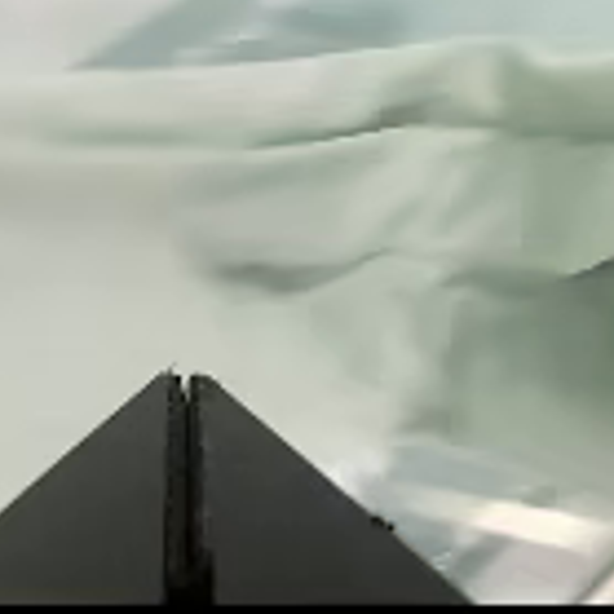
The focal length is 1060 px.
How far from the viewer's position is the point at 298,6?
353 mm

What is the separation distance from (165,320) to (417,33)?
138 mm

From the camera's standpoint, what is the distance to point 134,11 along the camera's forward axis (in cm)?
32.0

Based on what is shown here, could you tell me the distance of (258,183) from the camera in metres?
0.36

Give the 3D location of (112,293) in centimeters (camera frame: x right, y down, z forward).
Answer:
(-6.3, -0.4, 34.3)

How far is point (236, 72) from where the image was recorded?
1.137 feet

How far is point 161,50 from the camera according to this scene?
0.33m

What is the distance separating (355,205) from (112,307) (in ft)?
0.33

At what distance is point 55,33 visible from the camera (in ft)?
1.01

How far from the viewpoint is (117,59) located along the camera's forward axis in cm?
32.1

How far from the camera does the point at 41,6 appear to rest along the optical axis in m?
0.30

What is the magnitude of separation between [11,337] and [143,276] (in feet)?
0.16

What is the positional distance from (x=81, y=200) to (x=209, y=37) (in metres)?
0.07

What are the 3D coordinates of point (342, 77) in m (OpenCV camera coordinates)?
(0.012, -0.081, 0.371)

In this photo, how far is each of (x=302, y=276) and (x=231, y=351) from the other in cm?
3.8

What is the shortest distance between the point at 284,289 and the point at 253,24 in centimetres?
9.5

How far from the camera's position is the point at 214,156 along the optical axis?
0.35 m

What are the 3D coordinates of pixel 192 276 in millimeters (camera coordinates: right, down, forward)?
(-39, -10, 358)

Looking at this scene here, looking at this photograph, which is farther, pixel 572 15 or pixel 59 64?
pixel 572 15
